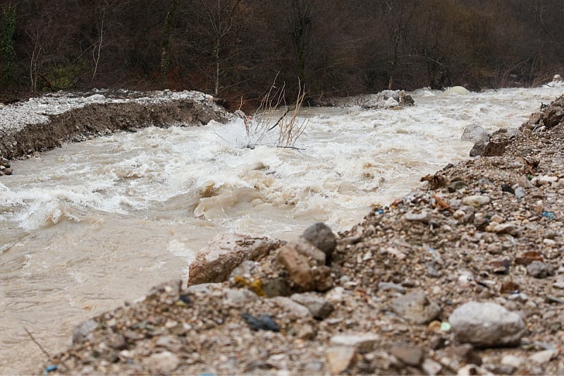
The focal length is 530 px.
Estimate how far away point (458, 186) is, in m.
4.637
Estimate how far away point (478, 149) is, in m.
8.828
